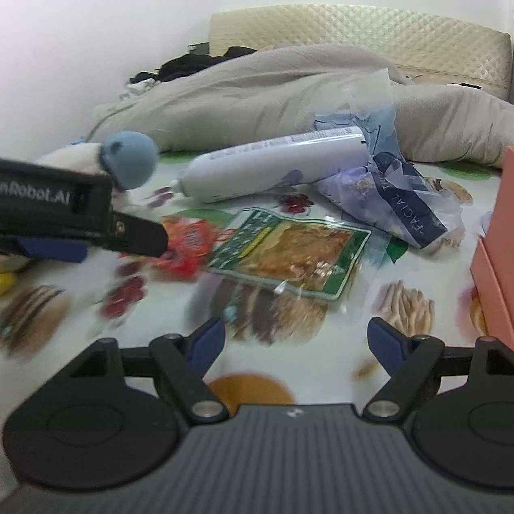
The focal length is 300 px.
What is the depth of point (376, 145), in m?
0.353
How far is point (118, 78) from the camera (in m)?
1.308
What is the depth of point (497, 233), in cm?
19.6
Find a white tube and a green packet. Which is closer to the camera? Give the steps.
White tube: pixel (303, 158), depth ≈ 32.0 cm
Green packet: pixel (265, 247), depth ≈ 27.0 cm
Compare the depths: 27.0 < 32.0
Closer: green packet
